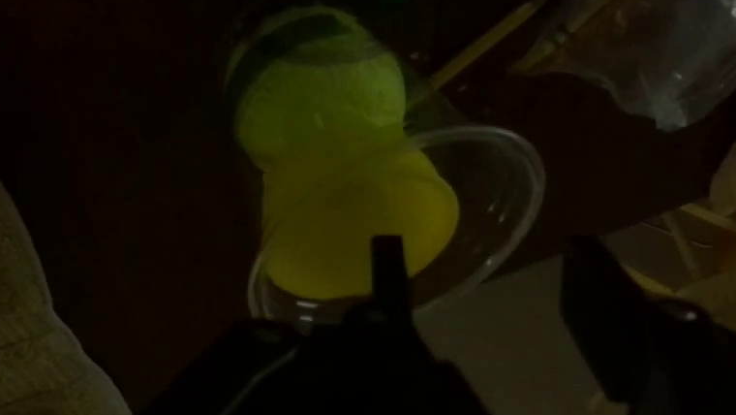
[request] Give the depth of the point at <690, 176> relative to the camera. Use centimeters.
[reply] Roughly 51.3 centimeters.
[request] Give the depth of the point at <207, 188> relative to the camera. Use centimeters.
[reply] Roughly 31.0 centimeters.
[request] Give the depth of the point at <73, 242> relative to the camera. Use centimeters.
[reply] Roughly 30.2 centimeters.
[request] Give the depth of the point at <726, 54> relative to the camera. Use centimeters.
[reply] Roughly 31.9 centimeters.
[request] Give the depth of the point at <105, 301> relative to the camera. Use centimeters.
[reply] Roughly 34.0 centimeters.
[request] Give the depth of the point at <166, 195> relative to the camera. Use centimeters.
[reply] Roughly 30.3 centimeters.
